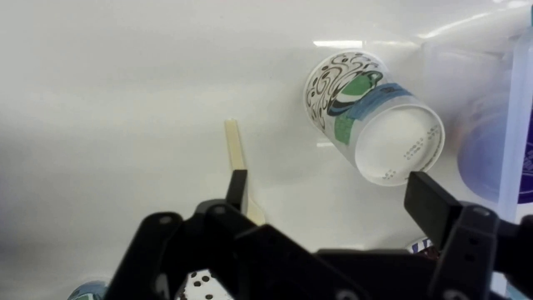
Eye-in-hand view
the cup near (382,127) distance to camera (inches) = 7.6
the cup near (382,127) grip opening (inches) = 2.3
